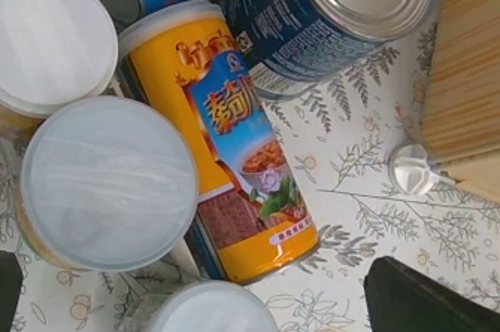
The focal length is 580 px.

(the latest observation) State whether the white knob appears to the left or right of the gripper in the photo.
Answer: Right.
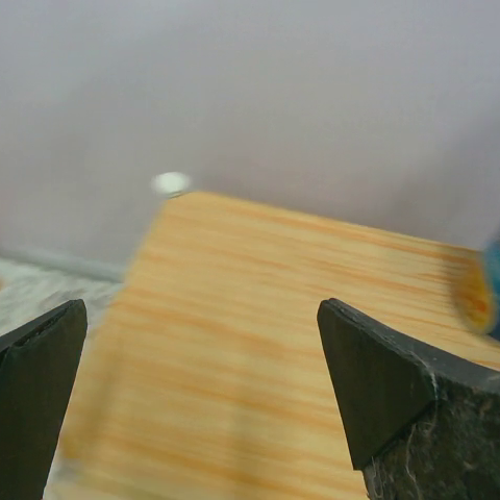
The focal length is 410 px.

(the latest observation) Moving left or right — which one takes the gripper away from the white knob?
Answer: Right.
